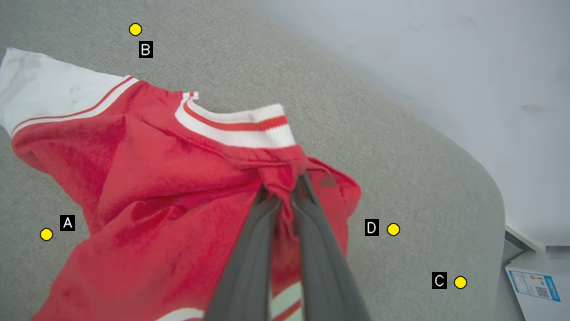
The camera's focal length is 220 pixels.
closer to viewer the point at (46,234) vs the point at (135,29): the point at (46,234)
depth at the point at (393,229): 252 mm
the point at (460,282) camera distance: 254 mm
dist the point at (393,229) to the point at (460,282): 110 mm
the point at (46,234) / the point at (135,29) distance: 239 mm
